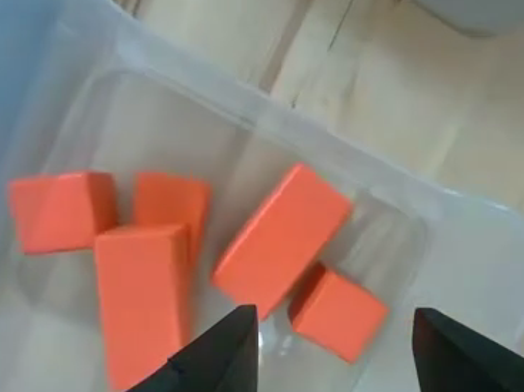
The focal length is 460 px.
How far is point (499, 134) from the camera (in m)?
0.222
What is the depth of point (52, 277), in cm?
21.0
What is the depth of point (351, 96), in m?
0.210
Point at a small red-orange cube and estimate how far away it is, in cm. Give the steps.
Location: (337, 315)
Endpoints: (318, 344), (353, 284)
Apparent size = sqrt((353 - 318)**2 + (344 - 284)**2) = 69 px
Real size ~ 3.0 cm
Depth = focal length * real size / apparent size = 460 * 3.0 / 69 = 20.0 cm
